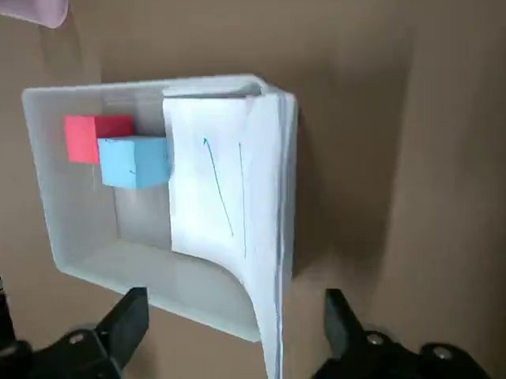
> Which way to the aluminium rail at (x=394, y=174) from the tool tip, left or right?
I can't find the aluminium rail in this picture.
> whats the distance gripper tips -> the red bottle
I can't answer that: there isn't a red bottle in the photo.
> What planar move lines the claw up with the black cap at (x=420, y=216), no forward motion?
This photo doesn't show any black cap.
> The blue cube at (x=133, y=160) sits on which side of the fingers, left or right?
Left.
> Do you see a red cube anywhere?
Yes.
